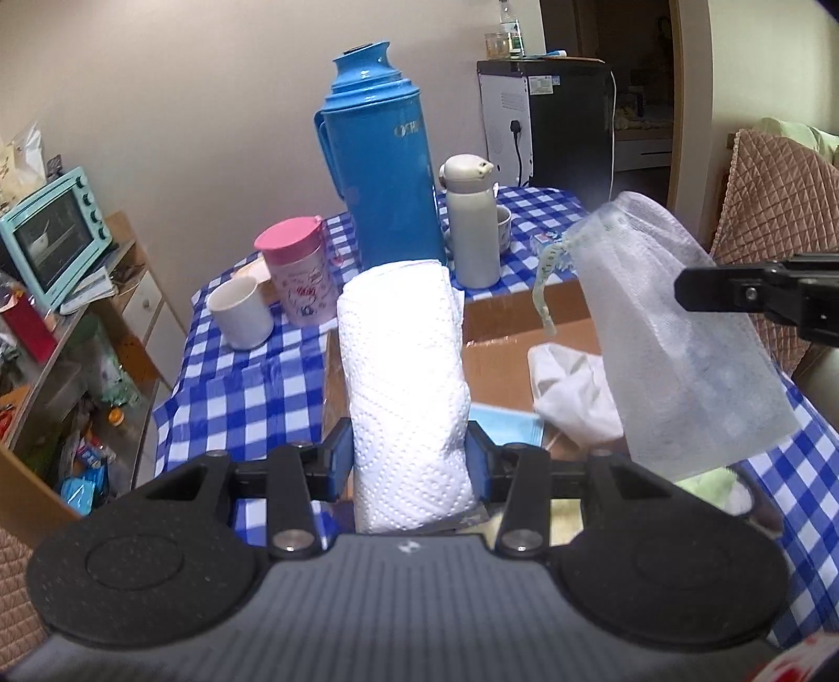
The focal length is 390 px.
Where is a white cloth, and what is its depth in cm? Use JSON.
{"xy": [572, 396], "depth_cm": 32.2}
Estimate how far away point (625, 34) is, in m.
2.246
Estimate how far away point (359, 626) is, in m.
0.041
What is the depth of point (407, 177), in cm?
45.4
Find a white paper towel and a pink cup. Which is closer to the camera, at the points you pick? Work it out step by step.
White paper towel: at (400, 313), depth ≈ 15.8 cm
Pink cup: at (292, 247), depth ≈ 47.6 cm
Comparison: 15.8 < 47.6
Answer: white paper towel
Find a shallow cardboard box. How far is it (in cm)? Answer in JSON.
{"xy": [502, 328], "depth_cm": 45.7}
